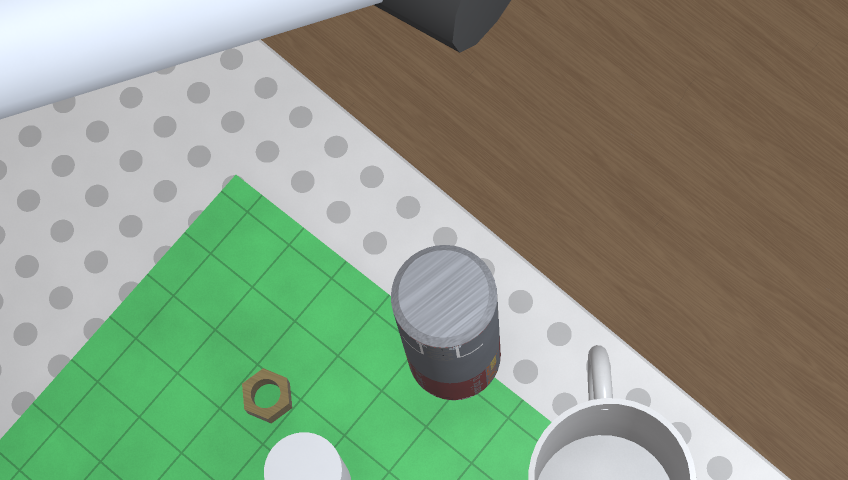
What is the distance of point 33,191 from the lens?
38.79 inches

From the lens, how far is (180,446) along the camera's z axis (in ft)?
3.051

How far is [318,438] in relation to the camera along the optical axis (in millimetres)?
874

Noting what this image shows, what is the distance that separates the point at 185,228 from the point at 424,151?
0.854 meters

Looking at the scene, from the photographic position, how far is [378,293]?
0.950m

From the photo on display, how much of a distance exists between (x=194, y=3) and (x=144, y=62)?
31 mm

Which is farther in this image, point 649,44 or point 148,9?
point 649,44

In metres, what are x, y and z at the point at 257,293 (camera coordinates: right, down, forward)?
(-0.097, 0.031, 0.955)

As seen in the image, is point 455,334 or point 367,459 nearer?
point 455,334

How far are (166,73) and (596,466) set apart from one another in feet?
1.164

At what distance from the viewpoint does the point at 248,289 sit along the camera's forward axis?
0.956 m

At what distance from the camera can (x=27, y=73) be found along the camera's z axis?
615mm

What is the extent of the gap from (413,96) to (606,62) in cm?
22.0

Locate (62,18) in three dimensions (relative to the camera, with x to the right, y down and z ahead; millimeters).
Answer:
(-136, -83, 615)

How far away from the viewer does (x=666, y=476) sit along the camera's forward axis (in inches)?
35.62

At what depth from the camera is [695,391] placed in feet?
5.614

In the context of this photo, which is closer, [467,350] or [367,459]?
[467,350]

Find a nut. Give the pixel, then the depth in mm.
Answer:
(259, 382), 928 mm
